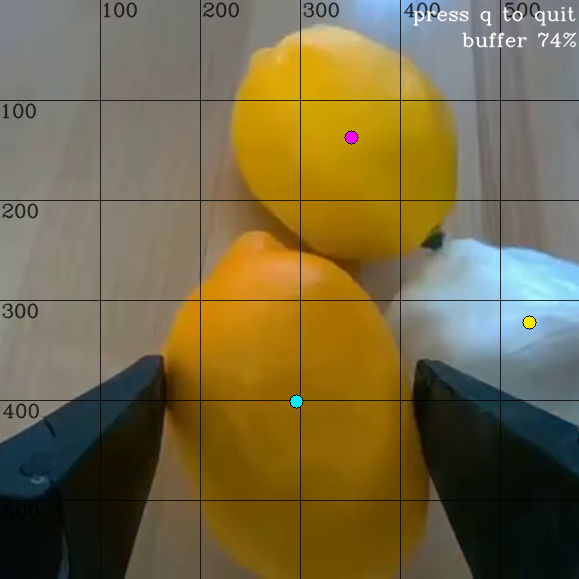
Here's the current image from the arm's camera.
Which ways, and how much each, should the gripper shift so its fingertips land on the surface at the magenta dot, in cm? Right by 1.9cm, up by 4.8cm, forward by 3.2cm.
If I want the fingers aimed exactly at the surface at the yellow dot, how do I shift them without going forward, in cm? Right by 5.6cm, up by 1.1cm.
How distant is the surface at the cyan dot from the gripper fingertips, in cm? 1.5cm.
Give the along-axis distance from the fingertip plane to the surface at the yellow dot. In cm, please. 0.8cm.
